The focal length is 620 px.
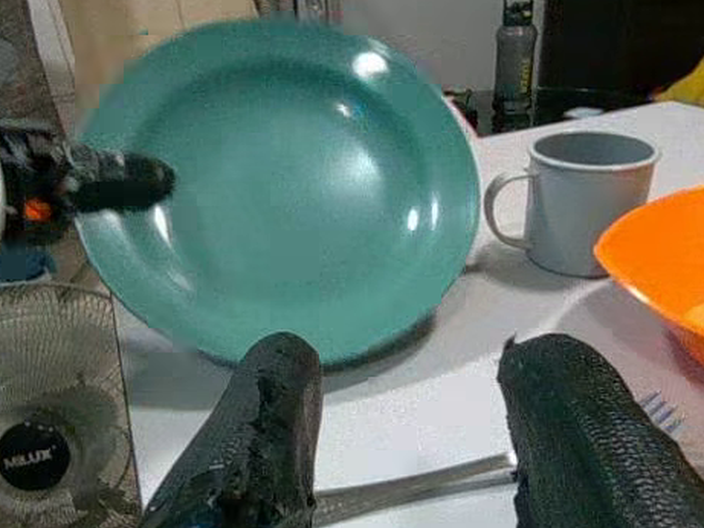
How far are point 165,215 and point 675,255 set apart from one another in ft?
1.011

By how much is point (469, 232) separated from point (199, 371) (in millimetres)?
175

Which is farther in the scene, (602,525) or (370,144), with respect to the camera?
(370,144)

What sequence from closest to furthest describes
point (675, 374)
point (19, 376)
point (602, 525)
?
point (602, 525) → point (675, 374) → point (19, 376)

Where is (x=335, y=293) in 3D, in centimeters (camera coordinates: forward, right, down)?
(37.0, -1.0, 1.8)

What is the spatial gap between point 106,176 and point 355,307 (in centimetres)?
15.2

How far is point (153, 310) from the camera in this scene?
0.336m

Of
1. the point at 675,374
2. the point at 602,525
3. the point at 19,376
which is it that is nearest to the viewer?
the point at 602,525

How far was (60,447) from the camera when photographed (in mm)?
798

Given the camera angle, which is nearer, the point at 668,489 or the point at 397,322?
the point at 668,489

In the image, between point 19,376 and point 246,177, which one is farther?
point 19,376

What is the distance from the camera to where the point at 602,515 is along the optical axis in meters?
0.059

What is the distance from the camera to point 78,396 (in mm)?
822

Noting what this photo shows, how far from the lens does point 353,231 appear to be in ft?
1.267

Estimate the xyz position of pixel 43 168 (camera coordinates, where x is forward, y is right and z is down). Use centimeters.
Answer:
(31.3, -15.3, -4.7)

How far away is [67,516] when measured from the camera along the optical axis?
33.76 inches

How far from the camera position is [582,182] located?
38.2cm

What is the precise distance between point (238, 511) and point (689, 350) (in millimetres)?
298

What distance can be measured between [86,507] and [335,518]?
0.750 metres

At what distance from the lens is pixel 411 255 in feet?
1.243

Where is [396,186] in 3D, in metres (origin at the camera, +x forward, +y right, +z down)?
(0.396, 0.028, -0.048)

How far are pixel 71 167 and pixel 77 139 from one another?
6.1 centimetres

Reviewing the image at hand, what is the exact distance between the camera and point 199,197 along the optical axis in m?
0.381
